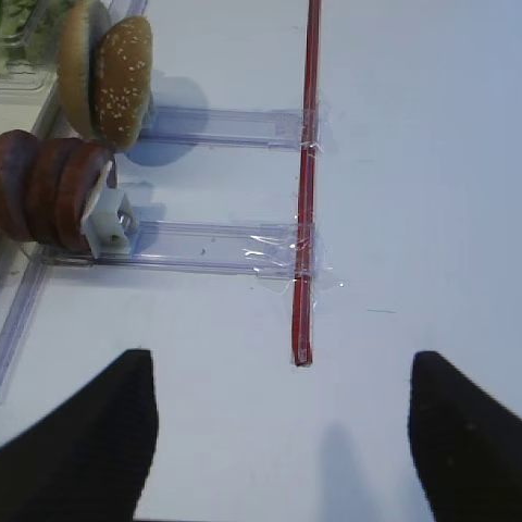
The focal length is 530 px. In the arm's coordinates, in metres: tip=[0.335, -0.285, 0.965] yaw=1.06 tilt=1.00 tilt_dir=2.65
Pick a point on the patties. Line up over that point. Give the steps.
Patties: at (42, 190)
Where the gripper would land: (289, 517)
Offset right in the picture ~ -0.134 m
Offset up in the picture ~ 0.152 m
Picture right, in the arm's axes = (cos(yaw), sin(yaw)) = (cos(1.06), sin(1.06)) = (0.489, 0.872)
Picture up, in the arm's axes = (-sin(yaw), cos(yaw)) = (-0.872, 0.489)
Move = offset right * picture right + offset up * picture up = -0.134 * (0.489, 0.872) + 0.152 * (-0.872, 0.489) = (-0.198, -0.043) m
New position = tip + move = (0.335, -0.285) + (-0.198, -0.043) = (0.137, -0.328) m
Length of the move = sqrt((-0.198)**2 + (-0.043)**2) = 0.203 m
Already lined up (within 0.02 m)? 0.203 >= 0.02, so no
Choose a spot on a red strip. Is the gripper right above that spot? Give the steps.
Red strip: at (308, 163)
Where the gripper would land: (289, 517)
Offset right in the picture ~ 0.015 m
Offset up in the picture ~ 0.233 m
Picture right, in the arm's axes = (cos(yaw), sin(yaw)) = (cos(1.06), sin(1.06)) = (0.489, 0.872)
Picture up, in the arm's axes = (-sin(yaw), cos(yaw)) = (-0.872, 0.489)
Move = offset right * picture right + offset up * picture up = 0.015 * (0.489, 0.872) + 0.233 * (-0.872, 0.489) = (-0.196, 0.127) m
New position = tip + move = (0.335, -0.285) + (-0.196, 0.127) = (0.139, -0.158) m
Length of the move = sqrt((-0.196)**2 + 0.127**2) = 0.234 m
Lined up (within 0.02 m)? 0.234 >= 0.02, so no
